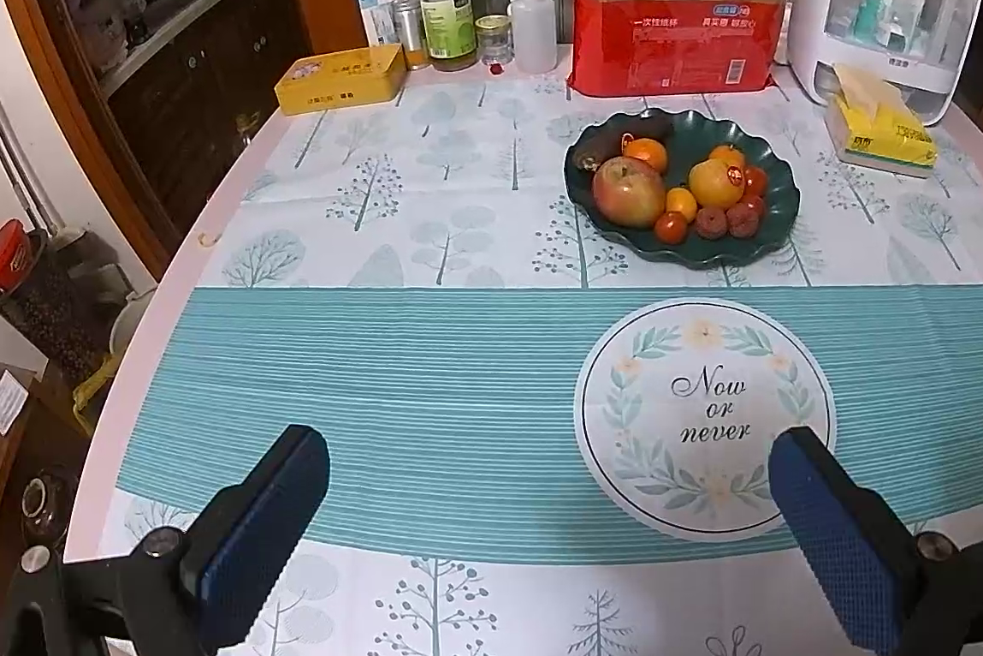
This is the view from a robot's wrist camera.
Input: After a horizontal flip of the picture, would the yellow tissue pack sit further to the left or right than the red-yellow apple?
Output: left
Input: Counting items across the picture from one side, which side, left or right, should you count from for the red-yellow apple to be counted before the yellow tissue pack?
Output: left
